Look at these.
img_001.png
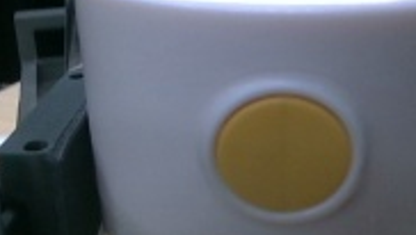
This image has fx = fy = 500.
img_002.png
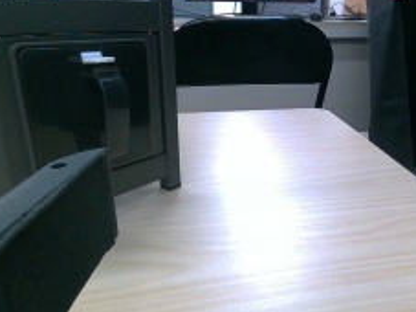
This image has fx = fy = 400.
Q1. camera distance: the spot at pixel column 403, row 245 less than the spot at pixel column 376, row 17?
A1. yes

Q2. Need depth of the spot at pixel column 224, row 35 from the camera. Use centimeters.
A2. ~95 centimeters

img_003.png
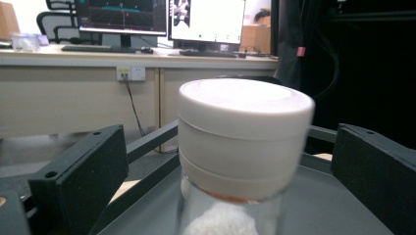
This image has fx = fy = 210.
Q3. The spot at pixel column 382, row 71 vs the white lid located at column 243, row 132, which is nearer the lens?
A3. the white lid located at column 243, row 132

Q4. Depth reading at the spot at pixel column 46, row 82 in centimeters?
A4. ~125 centimeters

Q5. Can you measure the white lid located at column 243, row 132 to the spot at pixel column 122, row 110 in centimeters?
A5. ~150 centimeters

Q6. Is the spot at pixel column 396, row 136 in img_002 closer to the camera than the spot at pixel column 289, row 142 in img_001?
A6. no

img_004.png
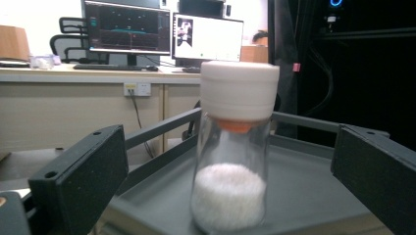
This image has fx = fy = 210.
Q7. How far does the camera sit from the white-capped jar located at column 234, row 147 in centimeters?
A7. ~17 centimeters

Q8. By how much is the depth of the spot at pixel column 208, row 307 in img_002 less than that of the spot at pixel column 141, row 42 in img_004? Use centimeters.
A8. 151 centimeters

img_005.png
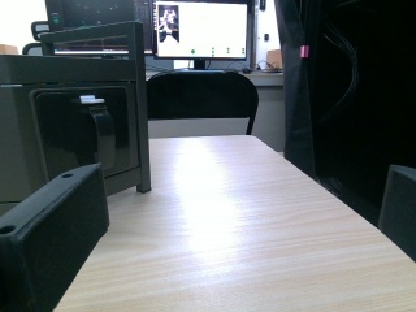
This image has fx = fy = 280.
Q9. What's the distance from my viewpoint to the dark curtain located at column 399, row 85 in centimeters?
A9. ~110 centimeters

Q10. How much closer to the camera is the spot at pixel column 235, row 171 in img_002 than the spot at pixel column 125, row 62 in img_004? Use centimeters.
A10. 154 centimeters

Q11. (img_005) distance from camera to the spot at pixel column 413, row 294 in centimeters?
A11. ~19 centimeters

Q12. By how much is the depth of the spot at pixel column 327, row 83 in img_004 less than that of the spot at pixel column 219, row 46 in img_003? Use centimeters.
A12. 43 centimeters

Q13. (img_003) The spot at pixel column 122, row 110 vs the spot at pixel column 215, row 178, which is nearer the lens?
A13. the spot at pixel column 215, row 178

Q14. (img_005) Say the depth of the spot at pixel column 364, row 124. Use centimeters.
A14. ~126 centimeters

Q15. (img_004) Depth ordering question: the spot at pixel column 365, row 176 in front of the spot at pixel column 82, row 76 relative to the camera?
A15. yes

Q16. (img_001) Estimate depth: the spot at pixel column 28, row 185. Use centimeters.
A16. ~7 centimeters

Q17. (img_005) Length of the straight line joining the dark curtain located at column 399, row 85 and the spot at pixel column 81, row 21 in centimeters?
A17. ~179 centimeters

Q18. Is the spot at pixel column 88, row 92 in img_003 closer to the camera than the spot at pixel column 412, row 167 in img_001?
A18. no

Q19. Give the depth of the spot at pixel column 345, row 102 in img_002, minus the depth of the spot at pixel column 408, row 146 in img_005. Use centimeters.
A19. 65 centimeters

